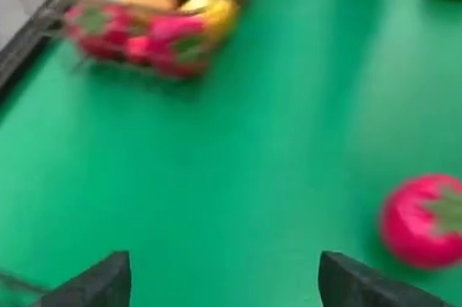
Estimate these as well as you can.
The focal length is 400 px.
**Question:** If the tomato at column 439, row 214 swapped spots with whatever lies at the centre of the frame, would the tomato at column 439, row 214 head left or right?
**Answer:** left

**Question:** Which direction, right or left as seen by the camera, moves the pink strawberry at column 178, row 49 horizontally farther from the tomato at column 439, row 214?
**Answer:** left

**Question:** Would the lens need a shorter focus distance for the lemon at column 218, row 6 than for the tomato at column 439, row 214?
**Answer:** no

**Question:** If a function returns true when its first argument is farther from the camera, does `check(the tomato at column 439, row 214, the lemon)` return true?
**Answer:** no

